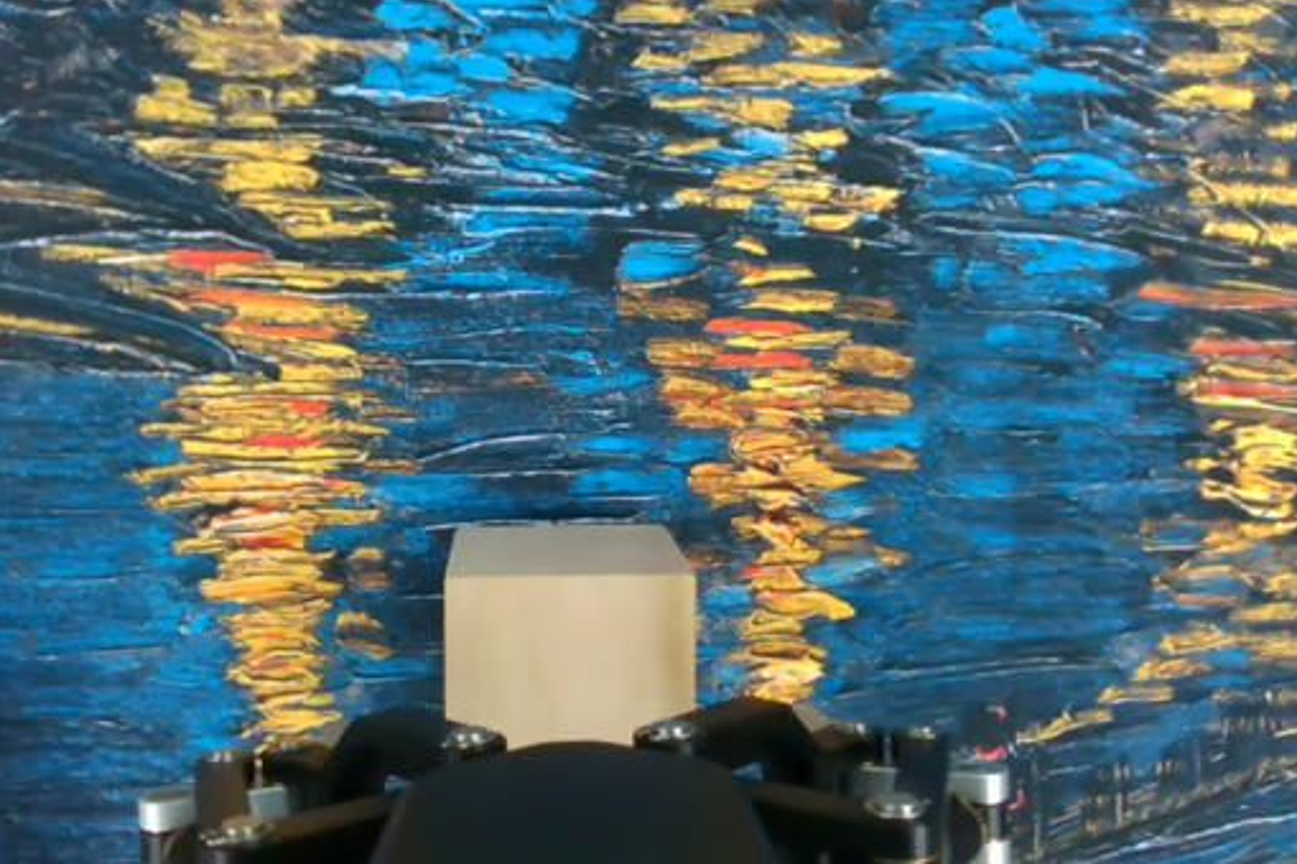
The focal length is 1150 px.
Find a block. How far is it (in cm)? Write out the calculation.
Location: (572, 595)
Edge pixels: (447, 634), (694, 634)
Span in the image = 694 - 447 = 247 px
Real span ≈ 5.7 cm
Distance = focal length · real span / span in the image = 1150 · 5.7 / 247 = 26.5 cm
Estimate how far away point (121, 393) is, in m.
0.31
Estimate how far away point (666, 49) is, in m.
0.31
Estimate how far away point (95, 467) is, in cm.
31.2
